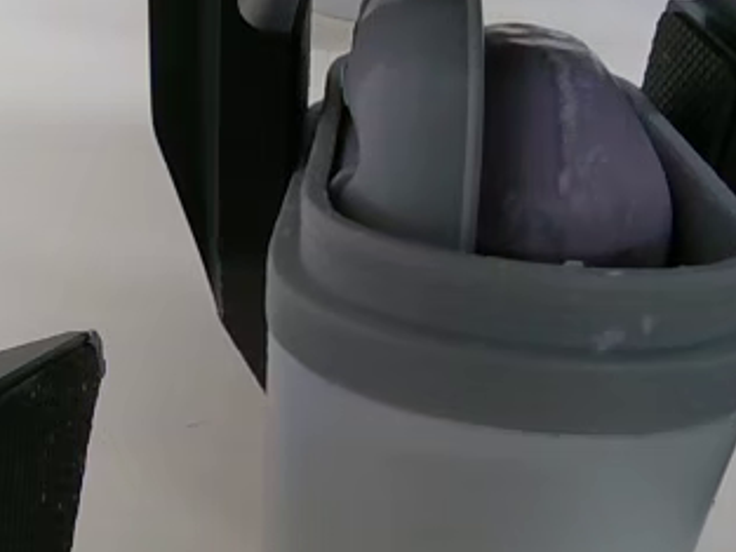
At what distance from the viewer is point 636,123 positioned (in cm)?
8.0

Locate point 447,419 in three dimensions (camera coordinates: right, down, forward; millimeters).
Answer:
(6, 11, 70)

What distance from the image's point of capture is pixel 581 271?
0.070 metres

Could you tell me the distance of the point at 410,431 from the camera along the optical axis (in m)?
0.071

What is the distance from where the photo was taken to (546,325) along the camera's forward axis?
0.070 m

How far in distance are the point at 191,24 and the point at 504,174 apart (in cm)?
3.5

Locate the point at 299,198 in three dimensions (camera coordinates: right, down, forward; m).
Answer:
(-0.006, -0.007, 0.083)

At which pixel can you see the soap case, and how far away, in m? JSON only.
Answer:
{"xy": [499, 546], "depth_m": 0.075}

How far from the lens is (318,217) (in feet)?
0.252

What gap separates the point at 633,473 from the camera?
0.075 meters

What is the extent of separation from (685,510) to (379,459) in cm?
2.8

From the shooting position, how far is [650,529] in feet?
0.258

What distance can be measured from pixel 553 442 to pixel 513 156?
2.4 cm

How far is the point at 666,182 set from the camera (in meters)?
0.085
